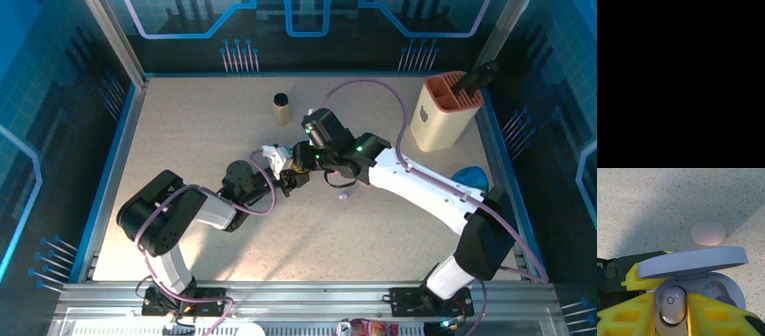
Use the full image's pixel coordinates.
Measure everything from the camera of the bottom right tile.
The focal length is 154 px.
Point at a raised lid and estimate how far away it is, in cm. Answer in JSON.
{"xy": [693, 261], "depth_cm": 6.8}
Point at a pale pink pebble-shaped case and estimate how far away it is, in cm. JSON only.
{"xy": [708, 233], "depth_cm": 26.1}
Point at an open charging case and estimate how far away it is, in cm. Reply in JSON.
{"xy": [727, 285], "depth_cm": 9.5}
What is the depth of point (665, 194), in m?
0.336
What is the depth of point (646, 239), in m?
0.332
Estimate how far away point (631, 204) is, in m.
0.365
